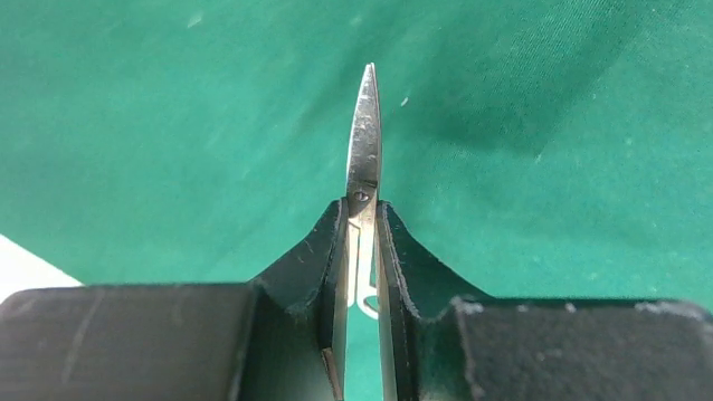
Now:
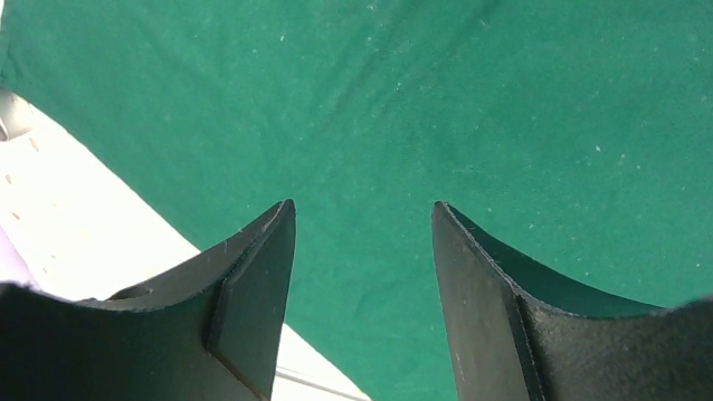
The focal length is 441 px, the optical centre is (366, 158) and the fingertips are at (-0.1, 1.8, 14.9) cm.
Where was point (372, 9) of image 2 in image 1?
out of view
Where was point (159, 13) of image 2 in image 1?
out of view
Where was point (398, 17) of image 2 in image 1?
out of view
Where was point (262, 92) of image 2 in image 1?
[167, 116]
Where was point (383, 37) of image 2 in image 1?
[383, 16]
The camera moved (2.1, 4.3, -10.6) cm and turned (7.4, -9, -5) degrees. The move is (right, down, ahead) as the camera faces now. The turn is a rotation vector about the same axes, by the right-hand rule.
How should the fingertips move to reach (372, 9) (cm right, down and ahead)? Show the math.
Same point in image 1: out of view, so can't triangulate
Estimated depth ≈ 24.2 cm
Right of the camera = (x − centre x) × depth ÷ focal length = (372 − 366) × 24.2 ÷ 441 = 0.3 cm
Down from the camera = (y − centre y) × depth ÷ focal length = (9 − 158) × 24.2 ÷ 441 = -8.2 cm
Offset = (right, down, depth) − fingertips = (0.3, -8.2, 24.2) − (-0.1, 1.8, 14.9) = (0.4, -10.0, 9.3) cm
Is that point where the fingertips would close? no
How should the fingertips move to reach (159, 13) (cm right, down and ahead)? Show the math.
Same point in image 1: out of view, so can't triangulate
Estimated depth ≈ 30.2 cm
Right of the camera ≈ -14.4 cm
Down from the camera ≈ -10.0 cm
Offset = (right, down, depth) − fingertips = (-14.4, -10.0, 30.2) − (-0.1, 1.8, 14.9) = (-14.3, -11.8, 15.3) cm
Is that point where the fingertips would close? no
